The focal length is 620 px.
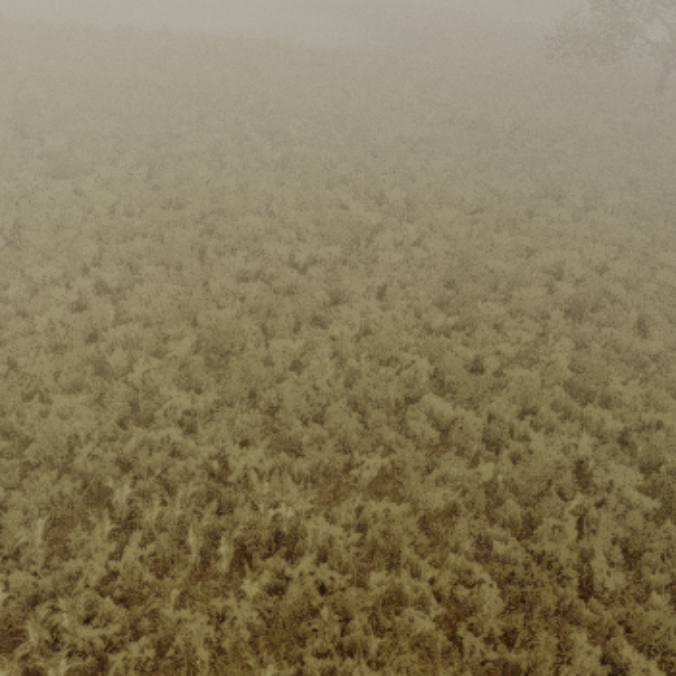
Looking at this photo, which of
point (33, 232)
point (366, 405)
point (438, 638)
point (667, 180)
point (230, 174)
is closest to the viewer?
point (438, 638)

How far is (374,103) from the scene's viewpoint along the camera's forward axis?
23.0 meters

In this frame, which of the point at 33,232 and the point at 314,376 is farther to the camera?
the point at 33,232

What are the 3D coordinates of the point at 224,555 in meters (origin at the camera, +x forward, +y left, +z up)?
(7.93, 1.33, -2.48)

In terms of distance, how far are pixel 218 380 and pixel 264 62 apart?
19.3 m

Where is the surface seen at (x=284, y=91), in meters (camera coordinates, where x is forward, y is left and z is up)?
(23.05, 2.12, 9.75)

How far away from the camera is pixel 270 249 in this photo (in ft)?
43.1

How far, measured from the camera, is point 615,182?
19.2 metres

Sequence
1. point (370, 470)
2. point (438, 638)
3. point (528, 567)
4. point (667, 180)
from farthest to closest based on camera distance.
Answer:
point (667, 180) > point (370, 470) > point (528, 567) > point (438, 638)

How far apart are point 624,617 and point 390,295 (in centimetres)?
676

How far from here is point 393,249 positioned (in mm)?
14405

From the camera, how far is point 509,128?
22244 millimetres

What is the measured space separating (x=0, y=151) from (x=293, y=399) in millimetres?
11485

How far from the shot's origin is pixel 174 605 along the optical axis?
737cm

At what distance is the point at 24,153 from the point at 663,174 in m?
20.5

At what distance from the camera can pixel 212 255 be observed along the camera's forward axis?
43.1 ft

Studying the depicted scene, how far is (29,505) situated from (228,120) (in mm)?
14978

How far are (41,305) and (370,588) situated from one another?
740 cm

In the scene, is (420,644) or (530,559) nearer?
(420,644)

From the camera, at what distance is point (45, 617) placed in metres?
7.13

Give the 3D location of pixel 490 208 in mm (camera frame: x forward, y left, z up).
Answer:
(16956, -4328, 3706)

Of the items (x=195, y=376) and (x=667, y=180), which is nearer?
(x=195, y=376)

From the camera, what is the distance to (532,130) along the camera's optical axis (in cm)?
2224
